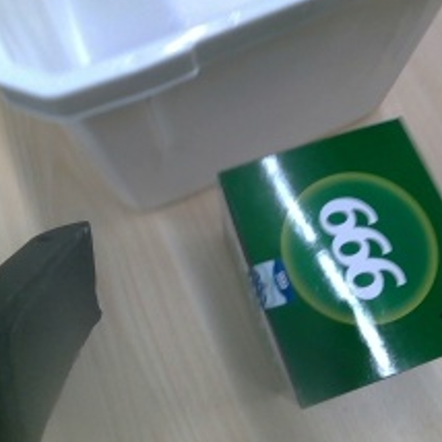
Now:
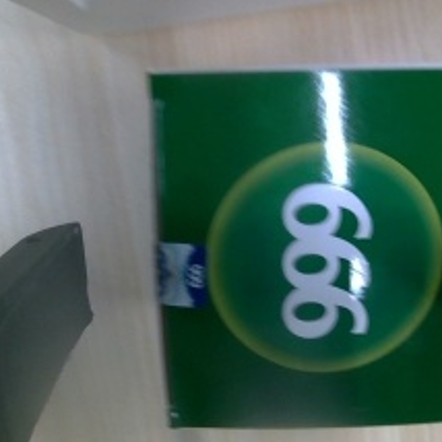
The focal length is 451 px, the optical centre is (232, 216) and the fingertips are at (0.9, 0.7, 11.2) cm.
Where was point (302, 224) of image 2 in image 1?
[334, 225]
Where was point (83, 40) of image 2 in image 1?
[145, 220]
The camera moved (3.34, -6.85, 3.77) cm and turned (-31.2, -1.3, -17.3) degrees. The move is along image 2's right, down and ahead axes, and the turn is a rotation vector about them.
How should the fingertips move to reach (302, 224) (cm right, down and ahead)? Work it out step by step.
In image 1: (334, 225)
Lens distortion: small
With the camera's turn undone = (334, 225) rotated by (31.2, 1.3, 17.3) degrees = (392, -2)
Parallax in y = -2 - 224 = -226 px
Pixels from centre = -2 - 216 = -218 px
Depth = (focal length * move down - pixels from centre * move ahead) / parallax = (451 * (-6.85) - (-218) * 3.77) / (-226) = (-3089.35 - (-821.86)) / (-226) = -2267.49 / (-226) = 10.0 cm
Right of the camera = (x - centre x) * depth / focal length = (302 - 232) * 10.0 / 451 = 1.6 cm
Down from the camera = (y - centre y) * depth / focal length = (224 - 216) * 10.0 / 451 = 0.2 cm
From the fingertips = (right, down, depth) - fingertips = (1.6, 0.2, 10.0) - (0.9, 0.7, 11.2) = (0.7, -0.5, -1.2) cm
Would the fingertips close on that exact spot? yes
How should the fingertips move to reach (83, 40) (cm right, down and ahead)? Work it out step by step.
In image 1: (145, 220)
Lens distortion: small
With the camera's turn undone = (145, 220) rotated by (31.2, 1.3, 17.3) degrees = (186, -79)
Parallax in y = -79 - 40 = -119 px
Pixels from centre = -79 - 216 = -295 px
Depth = (focal length * move down - pixels from centre * move ahead) / parallax = (451 * (-6.85) - (-295) * 3.77) / (-119) = (-3089.35 - (-1112.15)) / (-119) = -1977.2 / (-119) = 16.6 cm
Right of the camera = (x - centre x) * depth / focal length = (83 - 232) * 16.6 / 451 = -5.5 cm
Down from the camera = (y - centre y) * depth / focal length = (40 - 216) * 16.6 / 451 = -6.5 cm
From the fingertips = (right, down, depth) - fingertips = (-5.5, -6.5, 16.6) - (0.9, 0.7, 11.2) = (-6.4, -7.2, 5.4) cm
Would the fingertips close on that exact spot? no
